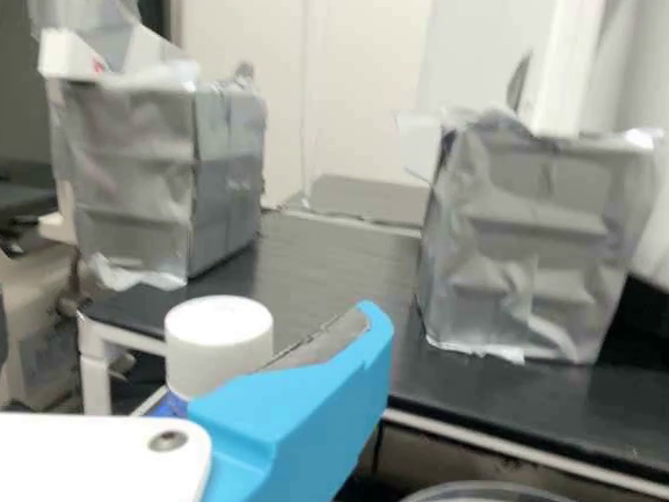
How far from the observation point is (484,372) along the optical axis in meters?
0.244

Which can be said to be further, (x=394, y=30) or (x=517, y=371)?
(x=394, y=30)

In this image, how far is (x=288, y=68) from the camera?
1.135m

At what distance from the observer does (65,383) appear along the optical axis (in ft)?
1.368

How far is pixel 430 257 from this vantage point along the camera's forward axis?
27.3 centimetres

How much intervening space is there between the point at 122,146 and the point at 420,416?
0.222m

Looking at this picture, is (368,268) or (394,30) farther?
(394,30)

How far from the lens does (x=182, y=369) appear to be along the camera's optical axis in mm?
187

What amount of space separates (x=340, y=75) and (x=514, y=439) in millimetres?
1011

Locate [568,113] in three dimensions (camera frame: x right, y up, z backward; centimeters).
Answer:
(10.2, 6.0, -22.4)

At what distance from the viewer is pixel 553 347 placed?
10.23 inches

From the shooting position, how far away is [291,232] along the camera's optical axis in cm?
43.4

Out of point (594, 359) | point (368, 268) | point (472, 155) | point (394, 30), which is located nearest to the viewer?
point (472, 155)

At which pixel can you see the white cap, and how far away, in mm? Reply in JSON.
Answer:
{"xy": [219, 341], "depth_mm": 183}

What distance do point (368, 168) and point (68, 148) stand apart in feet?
2.863

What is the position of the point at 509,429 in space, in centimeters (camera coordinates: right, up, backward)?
(7.1, -7.2, -20.5)

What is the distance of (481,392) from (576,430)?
0.039 meters

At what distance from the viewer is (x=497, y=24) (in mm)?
383
